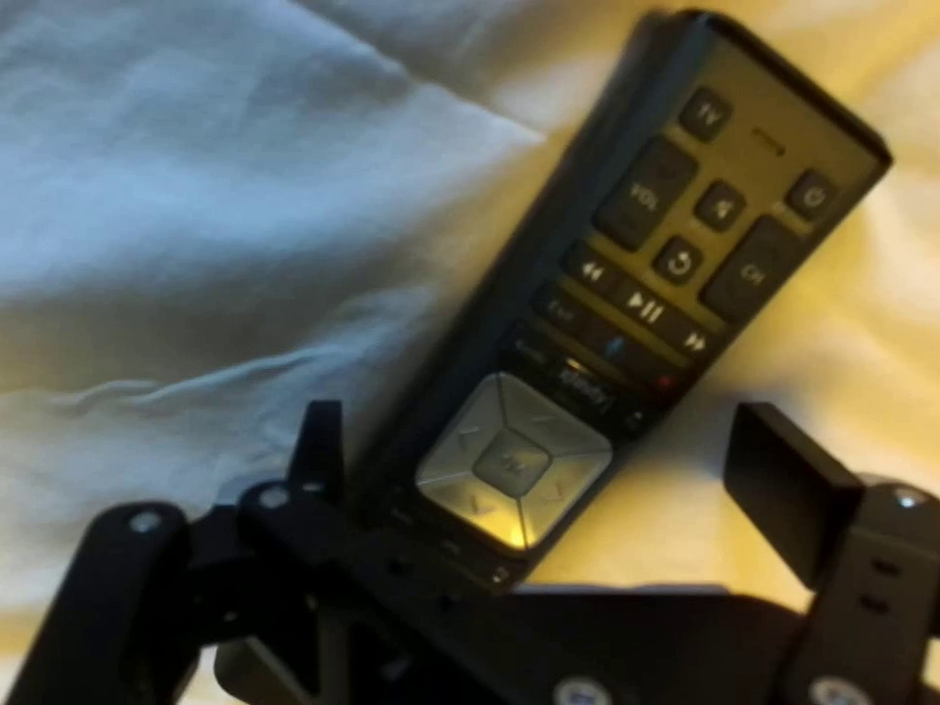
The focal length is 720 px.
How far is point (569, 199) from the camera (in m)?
0.146
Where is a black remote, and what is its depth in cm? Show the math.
Position in the image: (715, 172)
Endpoints: (511, 240), (691, 384)
Span in the image = √((691 − 511)² + (384 − 240)²) = 231 px
Actual span ≈ 4.9 cm
Depth = focal length × actual span ÷ span in the image = 720 × 4.9 ÷ 231 = 15.3 cm
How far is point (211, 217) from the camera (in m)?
0.156
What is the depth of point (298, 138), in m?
0.152
